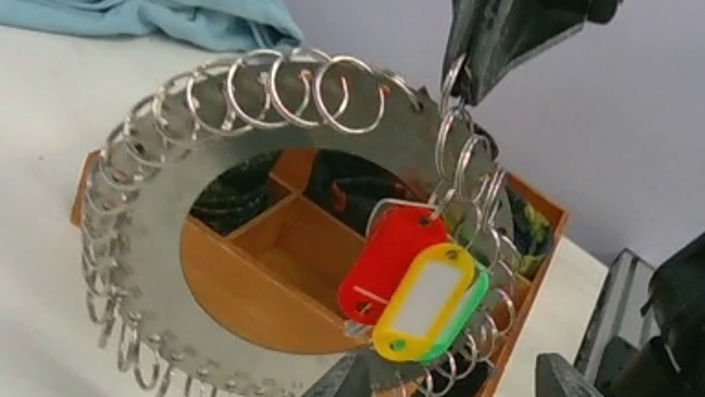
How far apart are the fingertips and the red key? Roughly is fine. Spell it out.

Eighty-six millimetres

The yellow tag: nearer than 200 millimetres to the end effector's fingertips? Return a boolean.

True

